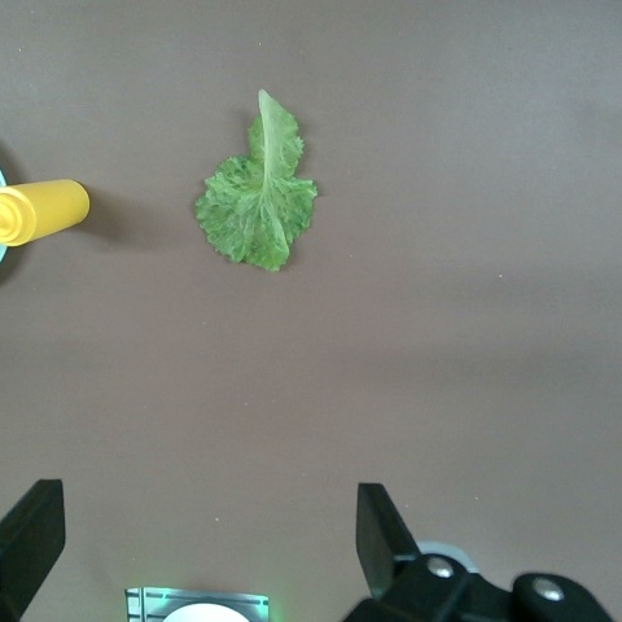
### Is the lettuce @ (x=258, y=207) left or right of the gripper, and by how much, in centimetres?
Right: 2.5cm

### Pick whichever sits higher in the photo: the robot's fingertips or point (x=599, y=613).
The robot's fingertips

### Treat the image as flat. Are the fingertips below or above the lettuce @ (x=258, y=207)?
Below

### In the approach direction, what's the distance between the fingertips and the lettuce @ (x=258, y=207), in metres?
~0.365m

